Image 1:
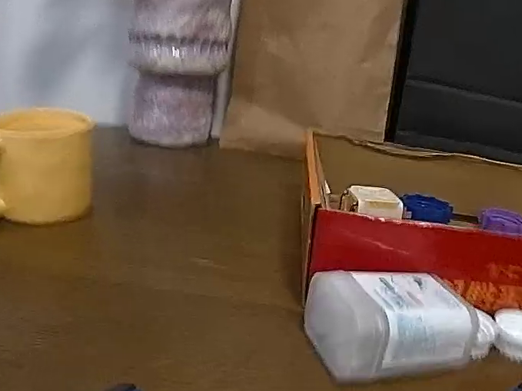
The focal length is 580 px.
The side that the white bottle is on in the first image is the right.
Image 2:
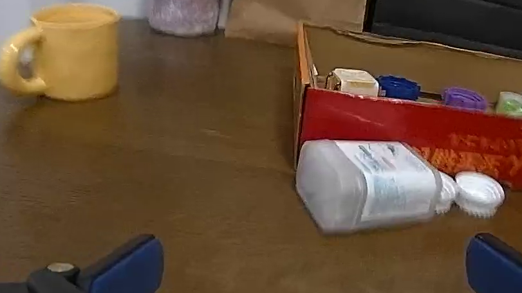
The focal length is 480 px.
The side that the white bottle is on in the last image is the right.
